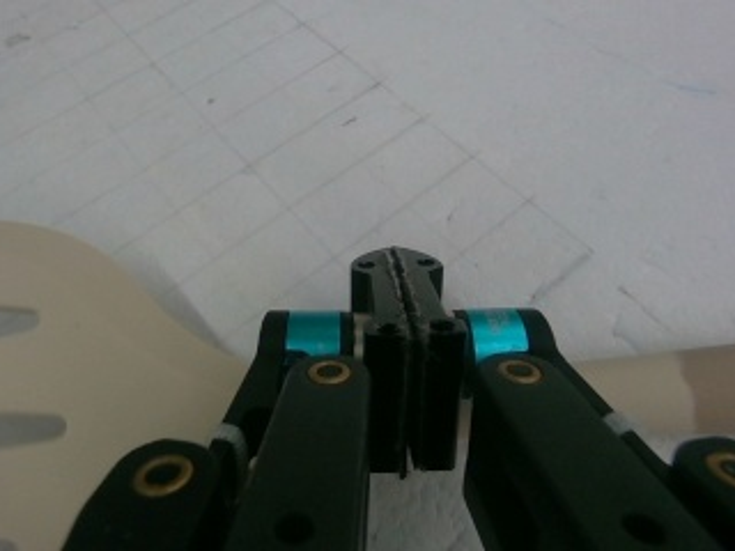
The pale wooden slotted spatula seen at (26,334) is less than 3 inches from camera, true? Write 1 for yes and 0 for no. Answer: 0
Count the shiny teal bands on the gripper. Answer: There are two shiny teal bands.
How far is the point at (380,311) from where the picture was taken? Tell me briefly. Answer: Depth: 3.1 inches.
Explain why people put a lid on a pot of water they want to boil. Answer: A lid traps heat, so the water boils sooner.
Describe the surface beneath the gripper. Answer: A white surface with faint grid lines
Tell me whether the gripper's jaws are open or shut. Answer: The gripper's jaws are shut.
